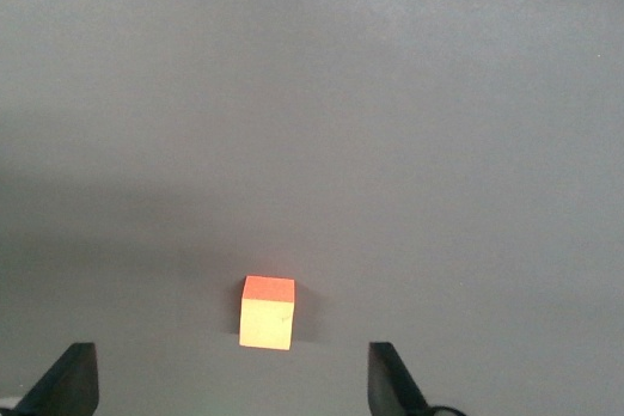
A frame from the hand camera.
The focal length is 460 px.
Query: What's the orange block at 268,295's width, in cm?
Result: 5.7 centimeters
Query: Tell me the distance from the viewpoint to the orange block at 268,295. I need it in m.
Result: 0.538 meters
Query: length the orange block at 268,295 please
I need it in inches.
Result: 3.2 inches
